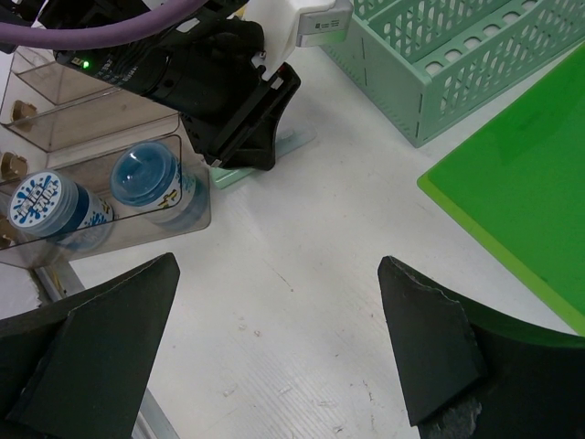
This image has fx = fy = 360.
Prompt: Roughly how far is the spot at (x=216, y=135) from the highlighter at (x=224, y=176) in the actual scene?
Response: about 3.6 inches

Prompt: Roughly how far is the spot at (x=7, y=107) from the spot at (x=128, y=124) in the actual scene?
Response: about 5.3 inches

Prompt: Roughly how far is the spot at (x=117, y=295) from the spot at (x=494, y=355) in the actual scene?
Response: about 3.7 inches

Prompt: Roughly how far is the spot at (x=79, y=170) from the spot at (x=400, y=63) in the actual scene?
Response: about 13.0 inches

Prompt: Where along the depth axis is the highlighter at (x=224, y=176), counting from the camera?
Response: about 14.3 inches

Prompt: Which sits closer to the camera, the spot at (x=216, y=135) or the spot at (x=117, y=295), in this frame?
Response: the spot at (x=117, y=295)

Prompt: Which is closer: the spot at (x=494, y=355), the spot at (x=79, y=170)?
Response: the spot at (x=494, y=355)

Prompt: Where along the depth axis is the spot at (x=128, y=124), counting from the camera?
Response: about 17.5 inches

